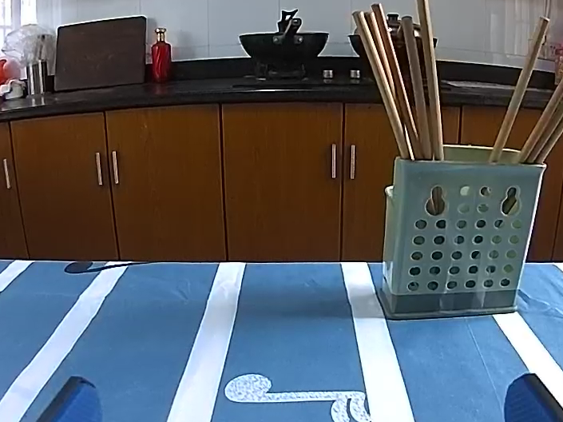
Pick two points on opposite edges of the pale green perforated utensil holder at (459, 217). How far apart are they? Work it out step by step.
Actual span ~ 15.8 cm
Edge pixels: (456, 314), (467, 146)
Span in pixels = sqrt((467 - 456)**2 + (314 - 146)**2) = 168 px
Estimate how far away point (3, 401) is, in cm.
29.9
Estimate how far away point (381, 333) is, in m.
0.411
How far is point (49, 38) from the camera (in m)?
1.861
